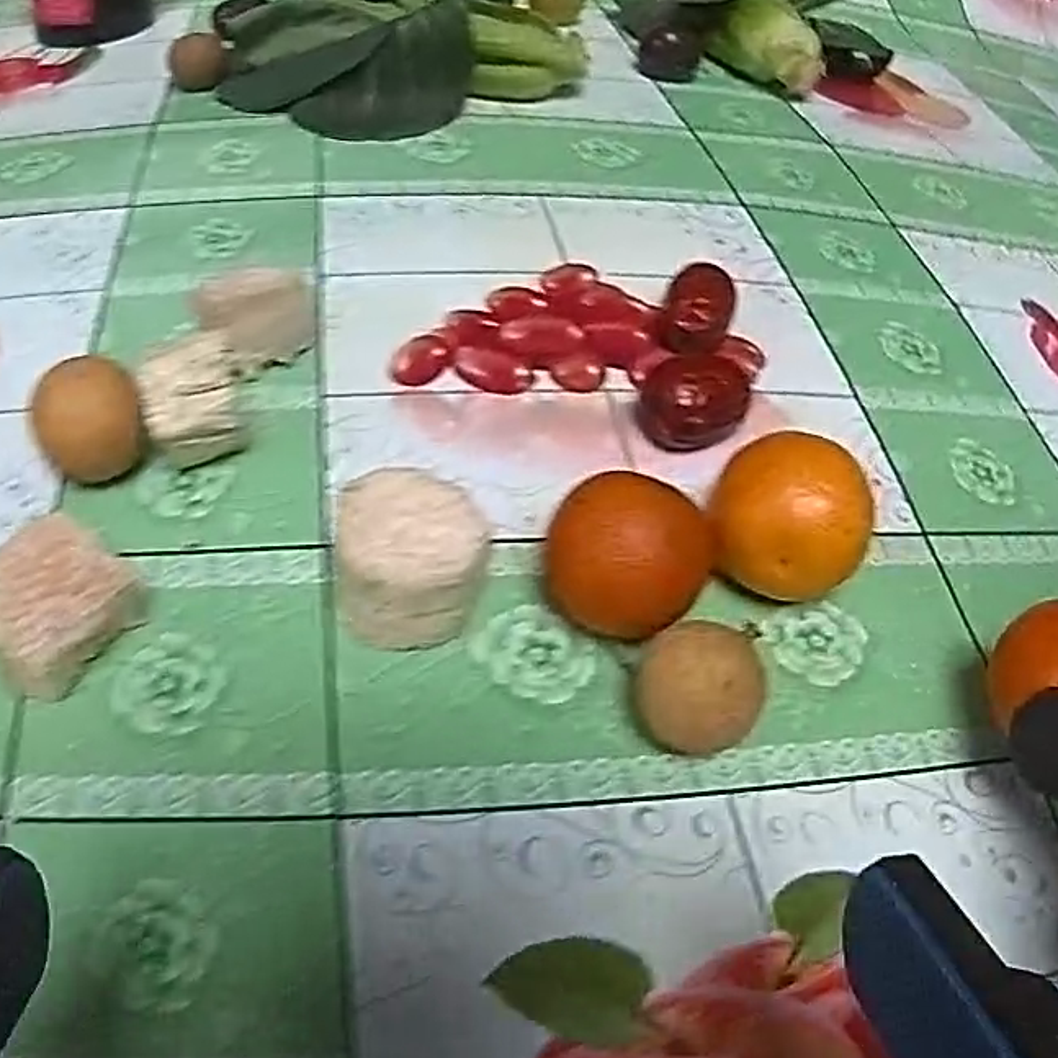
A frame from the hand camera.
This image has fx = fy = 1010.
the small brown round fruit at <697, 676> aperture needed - 23 mm
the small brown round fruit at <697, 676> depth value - 164 mm
